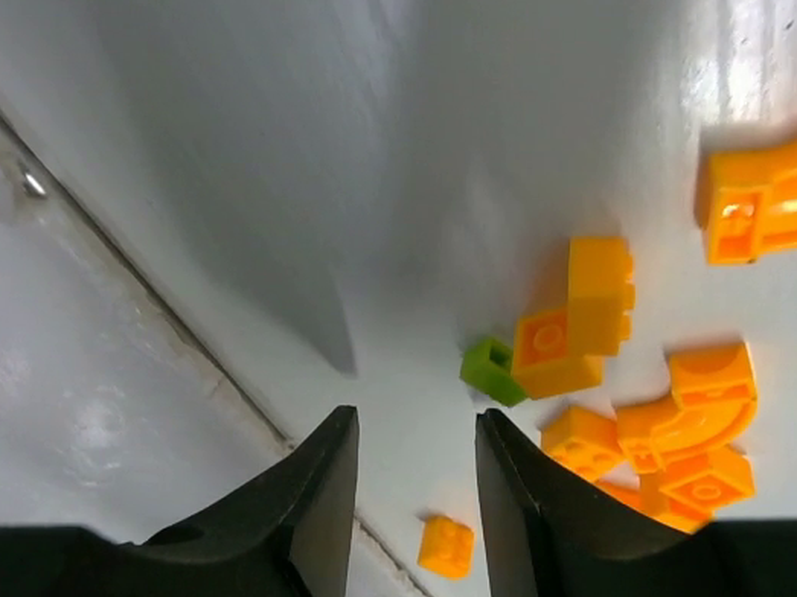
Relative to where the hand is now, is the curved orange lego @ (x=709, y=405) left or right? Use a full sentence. To center on the curved orange lego @ (x=709, y=405), the arm must translate right.
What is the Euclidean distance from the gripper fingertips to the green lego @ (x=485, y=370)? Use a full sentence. From the end effector fingertips to the green lego @ (x=485, y=370) it is 1 inch.
